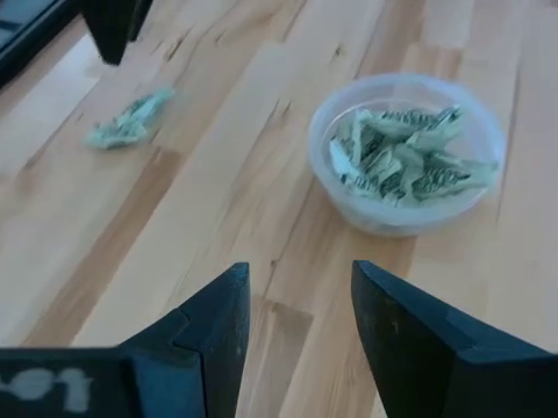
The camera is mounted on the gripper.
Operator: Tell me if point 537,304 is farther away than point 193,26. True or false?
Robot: False.
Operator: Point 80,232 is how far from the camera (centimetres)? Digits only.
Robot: 26.4
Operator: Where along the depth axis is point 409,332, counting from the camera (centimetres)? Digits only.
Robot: 7.3
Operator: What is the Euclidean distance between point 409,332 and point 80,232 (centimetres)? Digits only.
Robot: 25.4
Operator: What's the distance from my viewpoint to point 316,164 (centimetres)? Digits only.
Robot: 21.2
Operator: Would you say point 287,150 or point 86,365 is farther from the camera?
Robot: point 287,150
